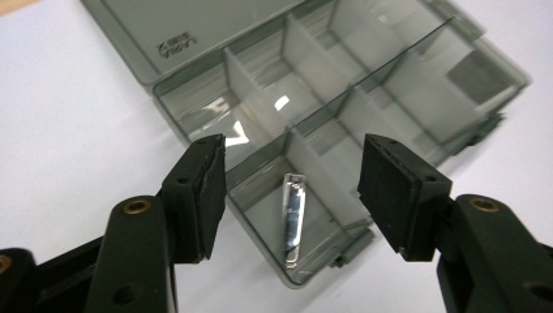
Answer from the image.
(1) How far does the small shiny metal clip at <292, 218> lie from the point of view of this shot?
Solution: About 17.2 cm
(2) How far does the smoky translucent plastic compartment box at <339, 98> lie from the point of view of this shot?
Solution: About 16.6 cm
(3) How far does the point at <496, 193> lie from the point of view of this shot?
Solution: About 19.5 cm
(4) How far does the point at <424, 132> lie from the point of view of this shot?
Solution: About 20.5 cm
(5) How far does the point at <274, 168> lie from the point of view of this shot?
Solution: About 18.5 cm
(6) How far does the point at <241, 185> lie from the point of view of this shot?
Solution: About 17.9 cm
